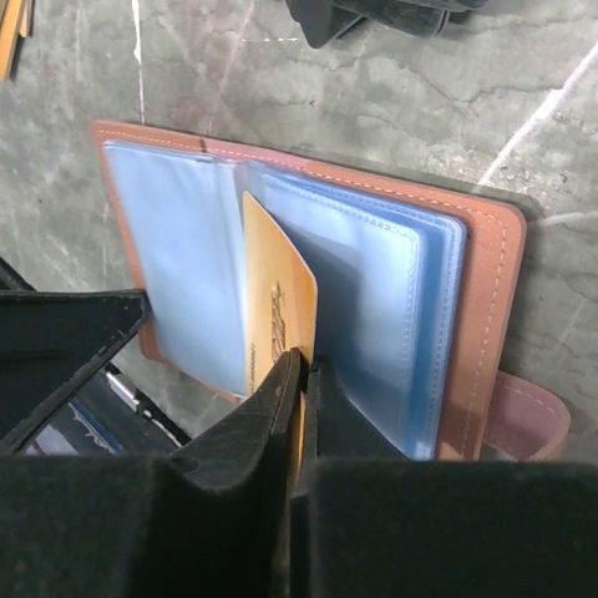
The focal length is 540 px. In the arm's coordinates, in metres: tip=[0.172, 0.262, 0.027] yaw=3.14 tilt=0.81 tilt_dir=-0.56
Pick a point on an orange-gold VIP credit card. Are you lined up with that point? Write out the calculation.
Orange-gold VIP credit card: pixel (280, 279)
Spot straight below the gripper: (350, 338)
Offset right in the picture ≈ -0.013 m
Offset up in the picture ≈ 0.020 m
Picture right, in the arm's axes = (cos(yaw), sin(yaw)) = (cos(3.14), sin(3.14)) = (-1.000, 0.002)
Picture up, in the arm's axes = (-sin(yaw), cos(yaw)) = (-0.002, -1.000)
Move = offset right * picture right + offset up * picture up = -0.013 * (-1.000, 0.002) + 0.020 * (-0.002, -1.000) = (0.013, -0.020) m
New position = tip + move = (0.172, 0.262) + (0.013, -0.020) = (0.185, 0.242) m
Length of the move = sqrt(0.013^2 + (-0.020)^2) = 0.024 m
Lined up (within 0.02 m)? 0.024 >= 0.02, so no
